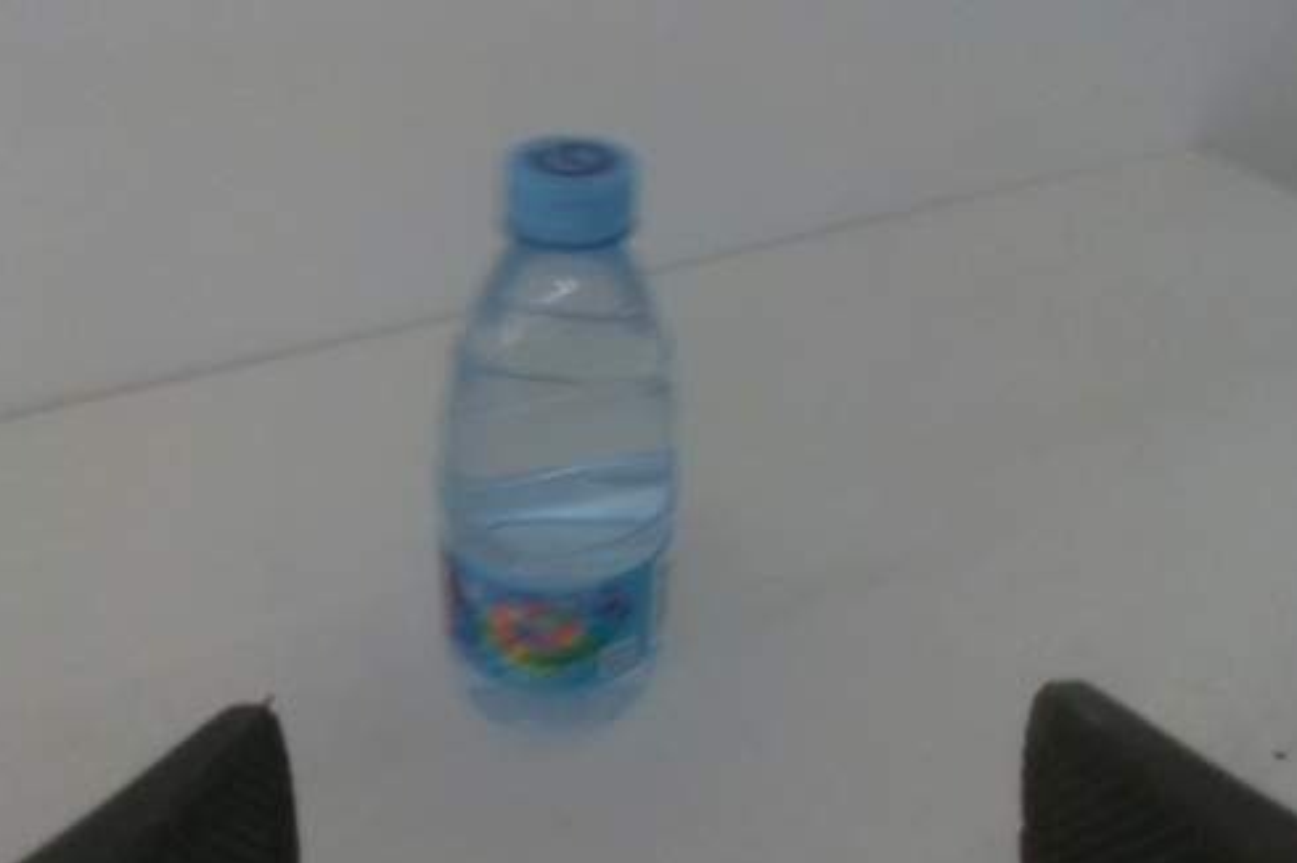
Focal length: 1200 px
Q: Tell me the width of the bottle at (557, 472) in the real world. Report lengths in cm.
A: 5.9 centimetres
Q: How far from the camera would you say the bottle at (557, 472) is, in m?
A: Around 0.284 metres.
